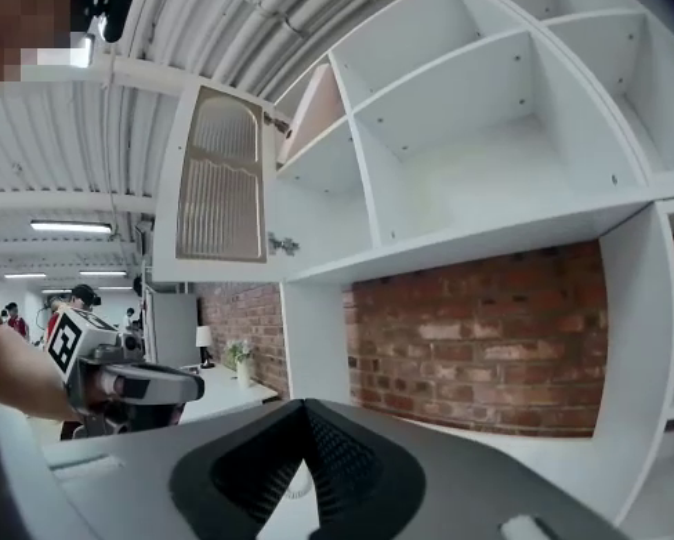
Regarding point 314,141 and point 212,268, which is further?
point 314,141

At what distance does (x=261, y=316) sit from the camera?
115.2 centimetres

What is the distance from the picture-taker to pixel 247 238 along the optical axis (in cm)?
47.3

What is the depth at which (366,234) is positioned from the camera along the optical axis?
0.645m

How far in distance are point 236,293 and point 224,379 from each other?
627 millimetres

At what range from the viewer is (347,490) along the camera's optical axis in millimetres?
57

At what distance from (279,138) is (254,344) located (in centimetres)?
111.8

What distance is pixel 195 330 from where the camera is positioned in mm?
1974

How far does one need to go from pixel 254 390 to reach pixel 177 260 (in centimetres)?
98.3

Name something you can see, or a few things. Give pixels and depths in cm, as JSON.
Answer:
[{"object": "tan board", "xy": [312, 108], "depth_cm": 51.5}]

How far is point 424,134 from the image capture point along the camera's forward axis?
1.555 feet

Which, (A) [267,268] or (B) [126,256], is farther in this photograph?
(B) [126,256]

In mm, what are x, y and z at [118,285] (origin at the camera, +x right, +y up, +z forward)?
(-4686, -164, 3116)

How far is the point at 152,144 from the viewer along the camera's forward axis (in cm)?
145.7

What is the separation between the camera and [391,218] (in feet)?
1.320

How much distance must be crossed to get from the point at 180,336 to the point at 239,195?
7.156ft

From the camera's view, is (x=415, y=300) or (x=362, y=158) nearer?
(x=362, y=158)

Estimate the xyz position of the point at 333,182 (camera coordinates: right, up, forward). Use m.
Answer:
(-0.007, 0.276, 0.653)
